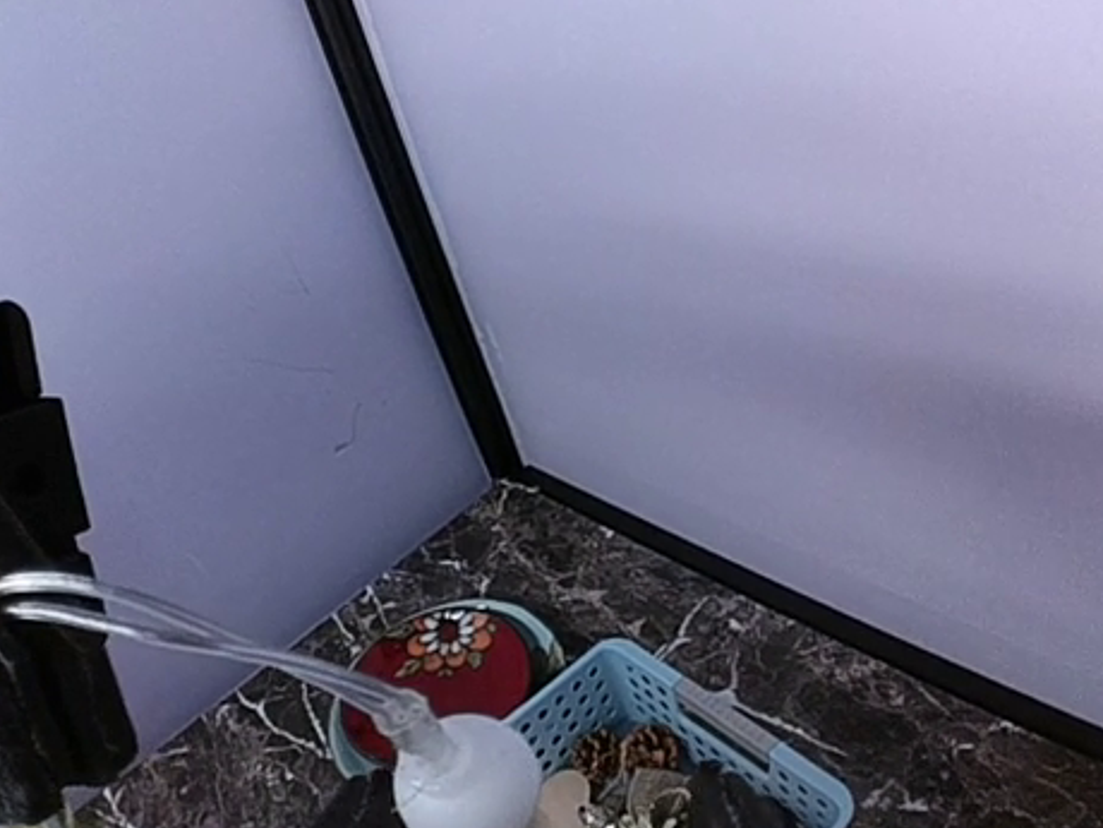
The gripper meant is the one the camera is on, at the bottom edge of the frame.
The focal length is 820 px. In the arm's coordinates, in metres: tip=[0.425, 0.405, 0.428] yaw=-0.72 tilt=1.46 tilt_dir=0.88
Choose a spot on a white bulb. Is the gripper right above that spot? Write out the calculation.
White bulb: at (471, 802)
Going straight down, the gripper lands at: (544, 812)
Gap right in the picture ≈ -0.001 m
Gap up in the picture ≈ -0.011 m
Picture right, in the arm's axes = (cos(yaw), sin(yaw)) = (cos(-0.72), sin(-0.72)) = (0.752, -0.659)
Picture up, in the arm's axes = (-sin(yaw), cos(yaw)) = (0.659, 0.752)
Move = gap right × picture right + gap up × picture up = -0.001 × (0.752, -0.659) + (-0.011) × (0.659, 0.752) = (-0.008, -0.008) m
Goal = tip + move = (0.425, 0.405) + (-0.008, -0.008) = (0.417, 0.397) m
Length of the move = √((-0.008)² + (-0.008)²) = 0.011 m
Lined up (within 0.02 m)? 0.011 < 0.02, so yes
